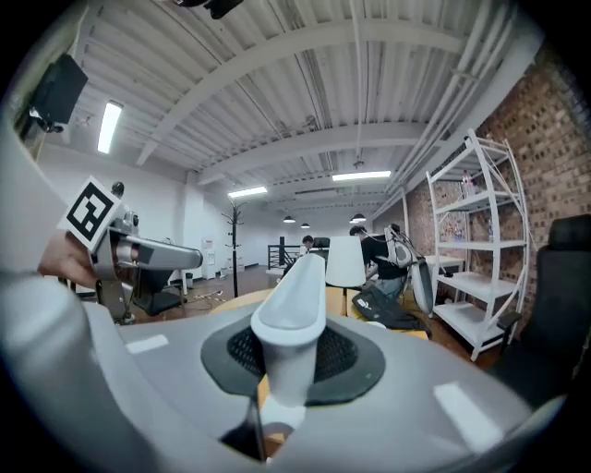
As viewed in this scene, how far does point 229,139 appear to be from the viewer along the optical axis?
2.098m

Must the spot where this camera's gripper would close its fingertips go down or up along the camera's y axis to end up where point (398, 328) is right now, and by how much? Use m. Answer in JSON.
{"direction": "down", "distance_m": 0.316}

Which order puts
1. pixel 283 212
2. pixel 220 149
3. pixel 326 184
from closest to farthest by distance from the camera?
pixel 220 149
pixel 326 184
pixel 283 212

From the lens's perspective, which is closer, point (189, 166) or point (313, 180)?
point (189, 166)

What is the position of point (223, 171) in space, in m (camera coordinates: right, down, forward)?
(-1.604, -1.349, 2.681)

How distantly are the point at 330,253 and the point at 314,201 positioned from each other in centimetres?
465.3

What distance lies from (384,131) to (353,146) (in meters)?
0.551

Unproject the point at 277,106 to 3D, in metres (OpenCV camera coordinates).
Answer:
(-0.276, -1.744, 1.515)

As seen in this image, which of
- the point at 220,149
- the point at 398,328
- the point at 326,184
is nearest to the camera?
the point at 398,328

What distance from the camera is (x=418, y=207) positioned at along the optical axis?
2595 mm

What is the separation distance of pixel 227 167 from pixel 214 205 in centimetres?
177.9

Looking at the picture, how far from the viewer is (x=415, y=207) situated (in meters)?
2.777

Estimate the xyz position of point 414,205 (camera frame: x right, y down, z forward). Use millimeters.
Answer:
(2875, -683, 2808)

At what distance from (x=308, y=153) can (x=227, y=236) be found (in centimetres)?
373.0

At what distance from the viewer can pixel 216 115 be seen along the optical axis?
1.505m

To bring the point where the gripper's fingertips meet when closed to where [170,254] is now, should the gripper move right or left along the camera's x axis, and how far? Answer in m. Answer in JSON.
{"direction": "left", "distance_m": 0.133}

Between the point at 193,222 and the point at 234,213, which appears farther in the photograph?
the point at 193,222

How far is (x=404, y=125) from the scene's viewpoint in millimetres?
1521

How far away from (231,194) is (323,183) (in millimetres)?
2577

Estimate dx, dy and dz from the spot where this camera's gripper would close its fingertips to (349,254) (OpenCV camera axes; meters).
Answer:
(0.185, 0.020, 0.350)

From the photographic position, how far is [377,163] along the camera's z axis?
9.330 ft

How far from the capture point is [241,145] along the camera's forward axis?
230.2cm

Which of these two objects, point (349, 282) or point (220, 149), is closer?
point (349, 282)

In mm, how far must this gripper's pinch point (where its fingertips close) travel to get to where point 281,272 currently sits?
4301

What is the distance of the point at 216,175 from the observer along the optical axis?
9.170ft

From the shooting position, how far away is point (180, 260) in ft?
0.430

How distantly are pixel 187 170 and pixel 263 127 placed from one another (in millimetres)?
2469
